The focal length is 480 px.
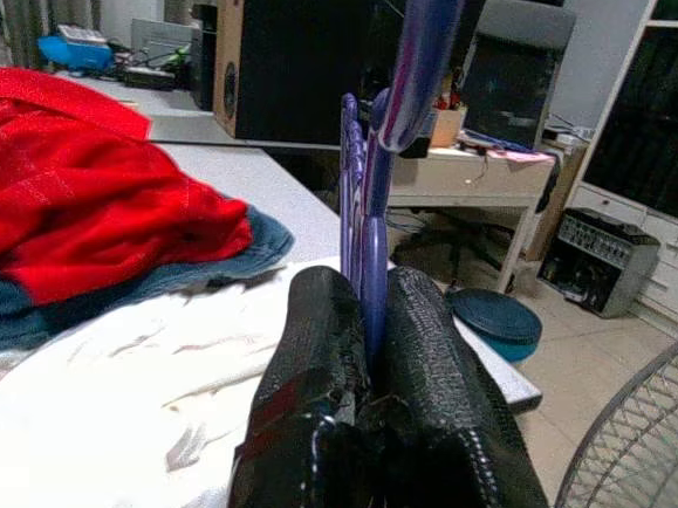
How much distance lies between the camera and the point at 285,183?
758 mm

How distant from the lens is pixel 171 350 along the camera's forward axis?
298 mm

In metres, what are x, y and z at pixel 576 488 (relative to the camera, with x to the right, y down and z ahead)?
(0.158, 0.156, 0.315)

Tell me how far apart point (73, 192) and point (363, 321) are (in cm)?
27.5

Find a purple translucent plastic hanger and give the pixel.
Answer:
(404, 87)

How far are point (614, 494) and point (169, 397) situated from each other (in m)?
0.277

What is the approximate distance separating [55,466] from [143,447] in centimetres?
3.8

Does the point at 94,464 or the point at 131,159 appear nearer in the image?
the point at 94,464

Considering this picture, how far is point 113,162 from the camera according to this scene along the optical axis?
328 mm

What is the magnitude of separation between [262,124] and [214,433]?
76.5cm

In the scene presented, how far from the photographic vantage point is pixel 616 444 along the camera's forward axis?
0.305 metres

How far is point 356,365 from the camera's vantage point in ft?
0.226

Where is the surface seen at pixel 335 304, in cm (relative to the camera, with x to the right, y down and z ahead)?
(-0.1, 0.8, 7.7)

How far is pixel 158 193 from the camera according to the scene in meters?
0.326

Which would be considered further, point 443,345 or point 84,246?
point 84,246

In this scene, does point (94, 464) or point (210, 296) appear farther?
point (210, 296)

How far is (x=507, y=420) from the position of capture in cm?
6.2

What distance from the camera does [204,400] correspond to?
27.7 cm
